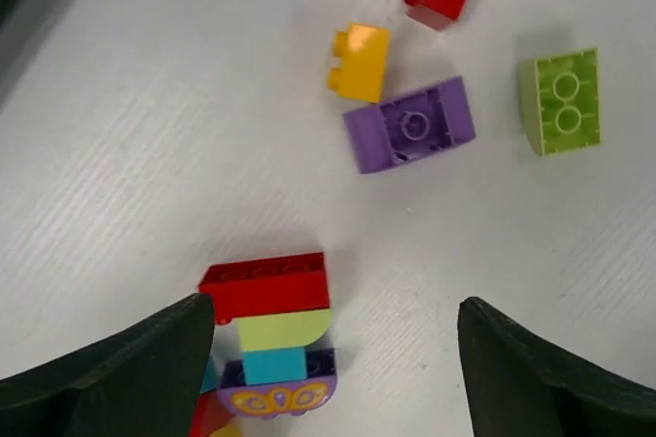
<question>Is the list [the lime green brick at pixel (558,85), the purple lego at pixel (411,127)] already sorted by image x from largest to smallest, with x growing rightward?</question>
<answer>yes</answer>
<question>From the camera's view, the space between the purple lego at pixel (411,127) and the lime green brick at pixel (558,85) lies on which side of the lime green brick at pixel (558,85), left or right?</question>
<answer>left</answer>
